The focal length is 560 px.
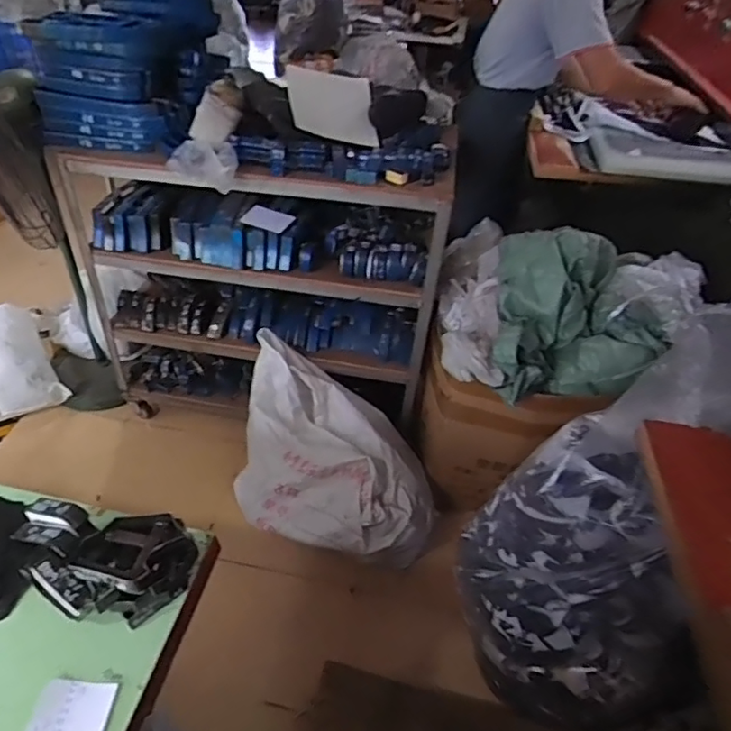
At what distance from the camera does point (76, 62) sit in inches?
55.00

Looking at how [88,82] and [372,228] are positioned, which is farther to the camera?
[372,228]

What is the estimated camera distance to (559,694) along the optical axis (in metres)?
1.243

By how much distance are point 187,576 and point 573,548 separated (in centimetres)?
65.9

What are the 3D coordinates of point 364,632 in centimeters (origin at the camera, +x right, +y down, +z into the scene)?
(-0.4, 77.4, 156.7)

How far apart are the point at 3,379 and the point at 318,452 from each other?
1319 mm

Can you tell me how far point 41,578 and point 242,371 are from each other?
1.316m

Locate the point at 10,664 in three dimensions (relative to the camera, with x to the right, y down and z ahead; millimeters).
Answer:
(-509, 429, 734)

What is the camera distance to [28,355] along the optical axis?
2.083 metres

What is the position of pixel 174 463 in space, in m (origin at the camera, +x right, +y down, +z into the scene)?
(-0.715, 0.369, 2.011)

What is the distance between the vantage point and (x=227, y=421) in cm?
204.0

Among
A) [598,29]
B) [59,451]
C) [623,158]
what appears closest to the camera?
[598,29]

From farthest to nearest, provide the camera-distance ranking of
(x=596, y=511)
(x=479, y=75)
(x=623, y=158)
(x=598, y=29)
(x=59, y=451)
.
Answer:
(x=59, y=451)
(x=479, y=75)
(x=623, y=158)
(x=598, y=29)
(x=596, y=511)

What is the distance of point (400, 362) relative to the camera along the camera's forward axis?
72.31 inches

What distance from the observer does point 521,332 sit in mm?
1421

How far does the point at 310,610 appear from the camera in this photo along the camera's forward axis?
1540mm

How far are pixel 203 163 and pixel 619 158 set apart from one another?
3.595 feet

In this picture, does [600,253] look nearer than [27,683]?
No

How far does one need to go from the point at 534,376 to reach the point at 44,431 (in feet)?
5.568

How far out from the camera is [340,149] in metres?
1.457

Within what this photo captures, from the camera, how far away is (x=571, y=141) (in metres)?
1.660

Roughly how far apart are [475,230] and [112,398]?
60.28 inches
